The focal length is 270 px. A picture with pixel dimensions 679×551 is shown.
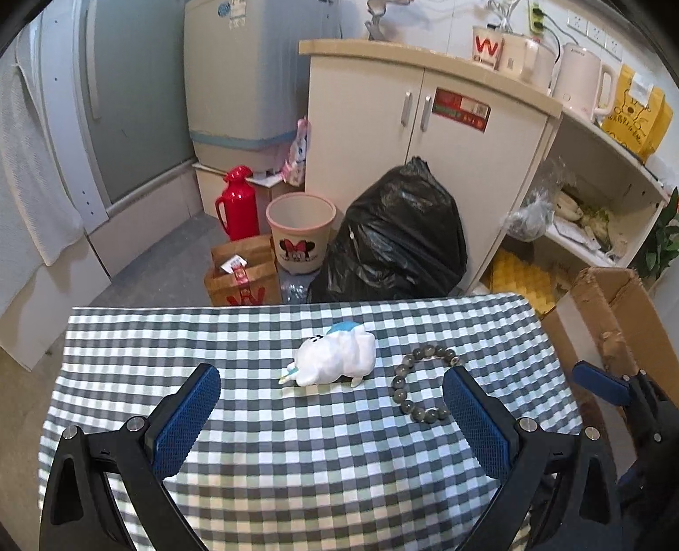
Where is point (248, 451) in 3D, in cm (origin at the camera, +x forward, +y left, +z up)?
(16.4, 6.8, -13.1)

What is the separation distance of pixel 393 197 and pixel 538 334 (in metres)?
0.525

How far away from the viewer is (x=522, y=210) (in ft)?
1.997

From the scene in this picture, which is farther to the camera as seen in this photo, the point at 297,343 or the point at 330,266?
the point at 330,266

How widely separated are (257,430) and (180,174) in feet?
4.003

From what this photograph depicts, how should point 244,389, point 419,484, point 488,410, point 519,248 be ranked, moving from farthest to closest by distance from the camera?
1. point 519,248
2. point 244,389
3. point 419,484
4. point 488,410

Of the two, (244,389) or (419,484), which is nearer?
(419,484)

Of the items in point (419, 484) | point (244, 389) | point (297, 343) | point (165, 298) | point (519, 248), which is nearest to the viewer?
point (419, 484)

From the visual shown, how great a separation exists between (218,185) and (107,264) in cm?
60.4

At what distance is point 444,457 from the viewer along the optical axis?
17.1cm

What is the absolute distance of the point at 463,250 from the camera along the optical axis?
2.236 ft

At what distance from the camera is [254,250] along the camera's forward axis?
2.337 feet

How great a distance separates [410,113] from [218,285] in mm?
675

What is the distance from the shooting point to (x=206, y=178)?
1.051 metres

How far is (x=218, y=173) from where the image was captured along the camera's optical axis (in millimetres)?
985

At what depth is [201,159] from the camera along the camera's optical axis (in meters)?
0.997

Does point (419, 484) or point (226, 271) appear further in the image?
point (226, 271)

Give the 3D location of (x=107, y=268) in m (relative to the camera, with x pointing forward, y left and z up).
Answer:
(0.845, 0.993, 0.046)

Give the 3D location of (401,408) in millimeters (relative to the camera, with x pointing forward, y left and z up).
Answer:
(205, -53, -111)

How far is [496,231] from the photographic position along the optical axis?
696 mm

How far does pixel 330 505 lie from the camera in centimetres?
14.2

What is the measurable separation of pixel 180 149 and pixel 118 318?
3.532 ft

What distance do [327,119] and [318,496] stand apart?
2.906 ft
